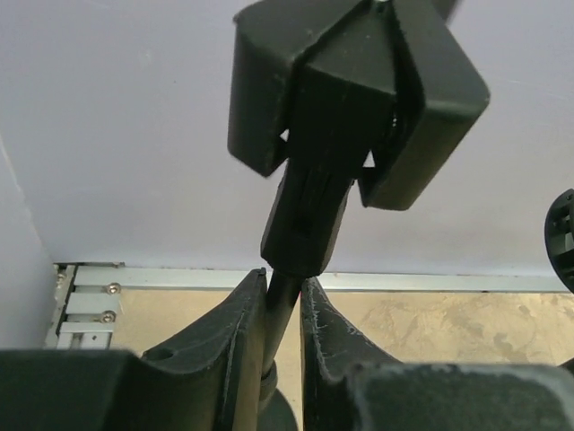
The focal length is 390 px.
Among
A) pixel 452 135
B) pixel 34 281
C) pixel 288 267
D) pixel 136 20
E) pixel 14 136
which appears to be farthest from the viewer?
pixel 34 281

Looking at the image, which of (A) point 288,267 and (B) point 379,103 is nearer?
(B) point 379,103

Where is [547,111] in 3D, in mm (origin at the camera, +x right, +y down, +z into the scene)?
(211, -84, 300)

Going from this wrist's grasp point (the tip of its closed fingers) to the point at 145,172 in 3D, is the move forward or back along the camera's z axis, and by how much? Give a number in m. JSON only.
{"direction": "forward", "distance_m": 0.158}

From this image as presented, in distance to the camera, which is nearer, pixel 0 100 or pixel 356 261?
pixel 0 100

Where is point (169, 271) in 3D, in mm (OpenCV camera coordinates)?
(-115, 56, 386)

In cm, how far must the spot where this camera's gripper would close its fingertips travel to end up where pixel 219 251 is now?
24.8

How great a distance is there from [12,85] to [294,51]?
0.251 m

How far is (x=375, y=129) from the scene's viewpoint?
0.077 metres

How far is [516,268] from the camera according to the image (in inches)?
18.46

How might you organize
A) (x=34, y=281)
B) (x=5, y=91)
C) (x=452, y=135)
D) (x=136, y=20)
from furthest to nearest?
(x=34, y=281)
(x=5, y=91)
(x=136, y=20)
(x=452, y=135)

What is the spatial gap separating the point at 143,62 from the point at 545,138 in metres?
0.324

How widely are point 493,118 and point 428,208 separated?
10.4 centimetres

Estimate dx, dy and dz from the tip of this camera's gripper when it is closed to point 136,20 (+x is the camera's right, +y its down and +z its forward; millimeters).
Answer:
(-85, -138, 77)

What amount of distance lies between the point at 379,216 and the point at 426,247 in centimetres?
8.4

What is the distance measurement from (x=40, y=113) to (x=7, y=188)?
65 millimetres

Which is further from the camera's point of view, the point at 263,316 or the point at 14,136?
the point at 14,136

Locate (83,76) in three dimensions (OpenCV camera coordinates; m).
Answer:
(-0.127, -0.087, 0.247)

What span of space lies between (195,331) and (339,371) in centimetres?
3.9

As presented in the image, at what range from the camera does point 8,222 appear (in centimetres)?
28.6

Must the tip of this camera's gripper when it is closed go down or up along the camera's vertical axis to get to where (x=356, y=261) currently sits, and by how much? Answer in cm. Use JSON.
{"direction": "down", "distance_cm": 2.5}

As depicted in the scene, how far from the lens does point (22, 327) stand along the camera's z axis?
31.1cm

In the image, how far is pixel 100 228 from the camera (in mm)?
344

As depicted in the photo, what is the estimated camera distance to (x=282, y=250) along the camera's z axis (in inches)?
4.31

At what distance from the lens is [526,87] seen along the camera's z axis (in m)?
0.282

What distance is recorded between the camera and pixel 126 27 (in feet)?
0.746

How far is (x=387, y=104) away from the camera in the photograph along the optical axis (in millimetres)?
73
